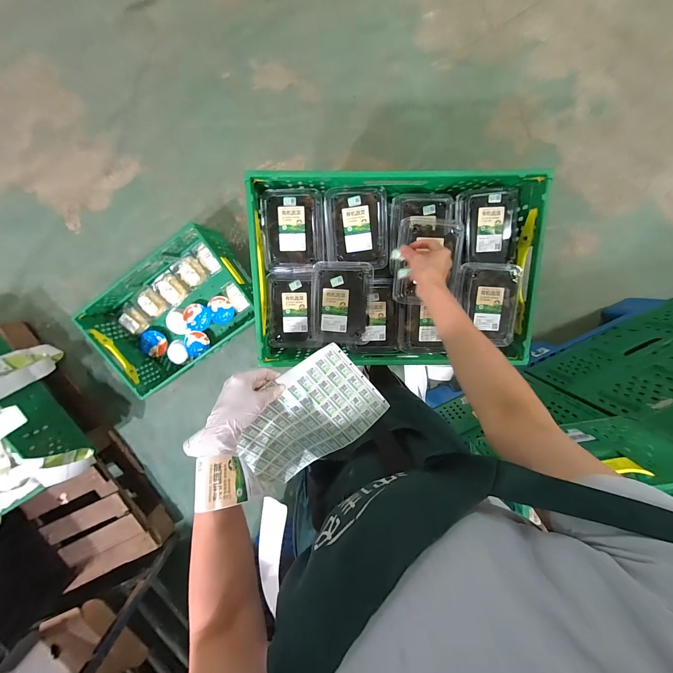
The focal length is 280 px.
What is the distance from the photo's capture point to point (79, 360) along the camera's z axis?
1.310 metres

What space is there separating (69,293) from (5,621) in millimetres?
1297

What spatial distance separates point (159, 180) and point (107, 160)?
21.9 cm

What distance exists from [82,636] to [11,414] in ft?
3.359

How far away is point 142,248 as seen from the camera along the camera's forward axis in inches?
49.60

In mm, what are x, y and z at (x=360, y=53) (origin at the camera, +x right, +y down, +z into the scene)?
(90, -1065, 1069)

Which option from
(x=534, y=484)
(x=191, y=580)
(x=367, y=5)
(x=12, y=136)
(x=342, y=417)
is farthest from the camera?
(x=12, y=136)

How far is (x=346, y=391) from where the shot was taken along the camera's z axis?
46.4 centimetres

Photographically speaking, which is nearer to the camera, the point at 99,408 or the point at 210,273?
the point at 210,273

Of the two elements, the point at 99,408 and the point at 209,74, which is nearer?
the point at 209,74

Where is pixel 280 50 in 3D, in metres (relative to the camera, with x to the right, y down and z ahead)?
(-0.204, -1.049, 1.041)

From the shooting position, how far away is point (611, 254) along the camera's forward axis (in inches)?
45.18

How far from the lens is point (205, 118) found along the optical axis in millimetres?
1122

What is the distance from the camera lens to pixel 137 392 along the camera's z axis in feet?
3.527

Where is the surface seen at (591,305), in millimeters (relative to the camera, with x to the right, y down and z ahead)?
(1075, -133, 1200)

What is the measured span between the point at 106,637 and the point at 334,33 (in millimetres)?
2352

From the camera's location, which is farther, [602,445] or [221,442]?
[602,445]

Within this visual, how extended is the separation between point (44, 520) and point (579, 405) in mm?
2105

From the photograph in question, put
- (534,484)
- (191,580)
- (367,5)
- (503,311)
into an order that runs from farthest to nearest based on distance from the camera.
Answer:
(367,5), (503,311), (191,580), (534,484)

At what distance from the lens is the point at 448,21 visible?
980mm

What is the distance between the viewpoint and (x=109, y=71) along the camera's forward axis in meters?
1.036

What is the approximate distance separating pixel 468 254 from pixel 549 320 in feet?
3.047

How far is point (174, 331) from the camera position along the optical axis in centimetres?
121.7
